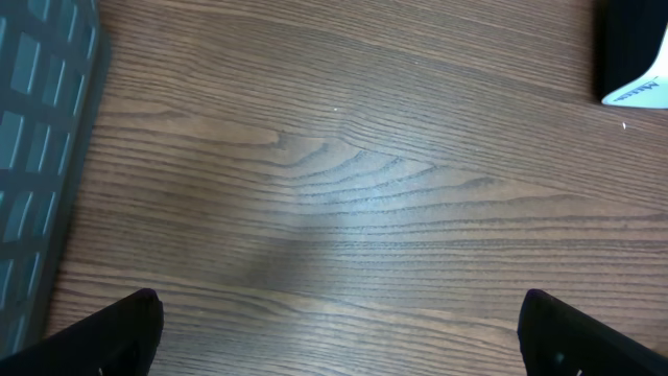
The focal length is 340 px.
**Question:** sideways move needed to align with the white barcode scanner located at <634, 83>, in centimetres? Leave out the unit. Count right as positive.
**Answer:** +24.1

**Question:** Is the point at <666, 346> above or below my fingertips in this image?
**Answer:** below

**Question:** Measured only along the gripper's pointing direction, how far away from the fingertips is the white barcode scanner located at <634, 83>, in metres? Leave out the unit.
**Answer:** 0.210

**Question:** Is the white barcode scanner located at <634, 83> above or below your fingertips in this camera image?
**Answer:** above

